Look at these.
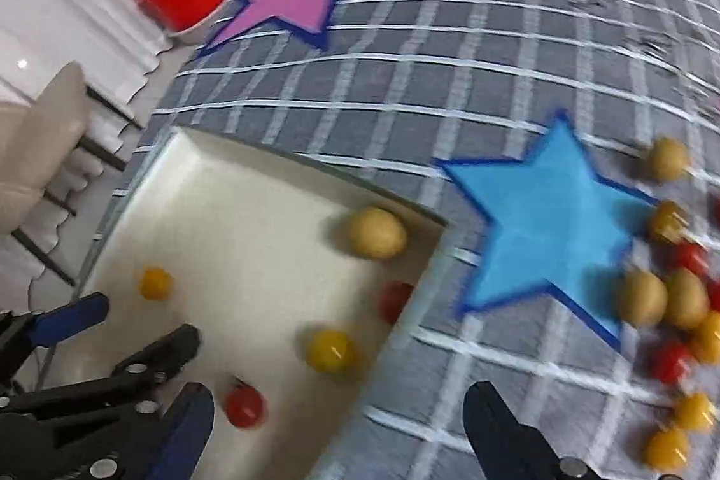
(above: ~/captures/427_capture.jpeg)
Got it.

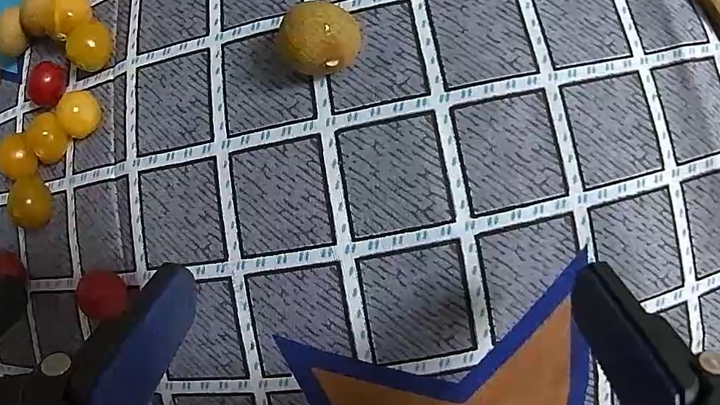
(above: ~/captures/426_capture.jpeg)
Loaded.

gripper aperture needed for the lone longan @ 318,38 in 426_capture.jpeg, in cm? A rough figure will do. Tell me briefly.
Roughly 3 cm.
